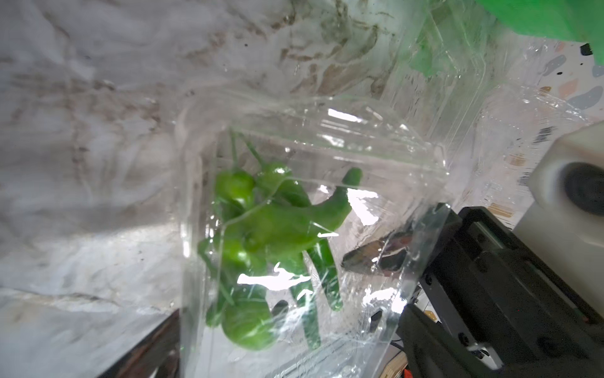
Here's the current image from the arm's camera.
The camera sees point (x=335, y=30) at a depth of 0.13 m.
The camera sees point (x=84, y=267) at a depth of 0.10 m.
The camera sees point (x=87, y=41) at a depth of 0.08 m.
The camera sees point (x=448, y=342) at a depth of 0.07 m.
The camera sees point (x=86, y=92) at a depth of 0.08 m.
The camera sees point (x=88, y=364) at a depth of 0.12 m.
